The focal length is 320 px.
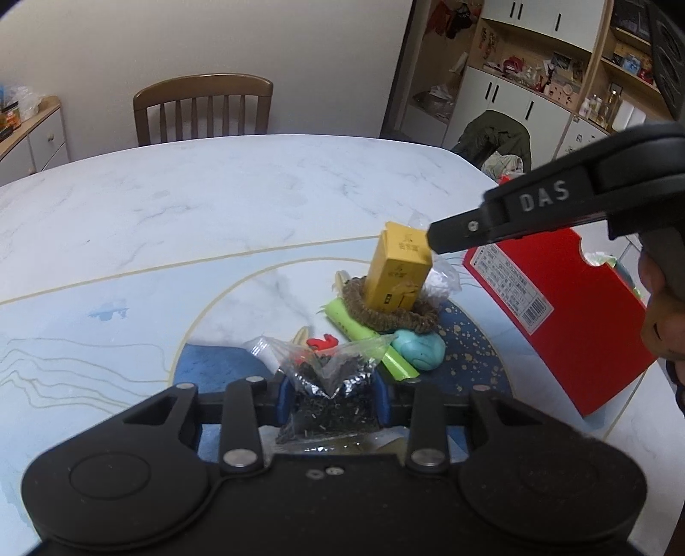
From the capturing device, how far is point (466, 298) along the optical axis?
0.929 feet

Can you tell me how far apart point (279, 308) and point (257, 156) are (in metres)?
0.281

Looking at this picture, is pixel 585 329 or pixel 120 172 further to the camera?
pixel 120 172

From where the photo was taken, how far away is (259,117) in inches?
36.13

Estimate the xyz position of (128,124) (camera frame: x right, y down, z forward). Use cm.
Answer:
(-72.1, -58.3, 82.3)

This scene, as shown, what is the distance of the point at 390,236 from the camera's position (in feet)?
0.636

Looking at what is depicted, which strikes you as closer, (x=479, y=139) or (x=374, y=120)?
(x=374, y=120)

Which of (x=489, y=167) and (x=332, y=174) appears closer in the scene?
(x=332, y=174)

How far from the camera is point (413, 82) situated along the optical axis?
2543 millimetres

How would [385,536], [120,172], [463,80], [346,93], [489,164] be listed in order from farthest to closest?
1. [463,80]
2. [489,164]
3. [346,93]
4. [120,172]
5. [385,536]

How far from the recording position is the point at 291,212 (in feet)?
1.081

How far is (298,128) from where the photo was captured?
1143 mm

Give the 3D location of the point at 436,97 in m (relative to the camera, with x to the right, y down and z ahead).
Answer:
(0.897, -1.731, 2.359)

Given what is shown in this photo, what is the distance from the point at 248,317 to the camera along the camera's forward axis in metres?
0.227

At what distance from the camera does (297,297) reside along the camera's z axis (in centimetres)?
25.0

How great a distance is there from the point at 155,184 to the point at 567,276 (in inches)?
17.51

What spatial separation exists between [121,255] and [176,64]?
3.082 feet

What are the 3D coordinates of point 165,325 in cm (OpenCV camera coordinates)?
(-12.4, 2.4, 20.8)

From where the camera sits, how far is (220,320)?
22.1 cm

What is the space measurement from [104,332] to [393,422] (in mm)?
213

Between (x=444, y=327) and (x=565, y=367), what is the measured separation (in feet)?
0.396

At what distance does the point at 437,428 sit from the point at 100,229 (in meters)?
0.348

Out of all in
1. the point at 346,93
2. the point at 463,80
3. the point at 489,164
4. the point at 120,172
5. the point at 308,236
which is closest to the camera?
the point at 308,236
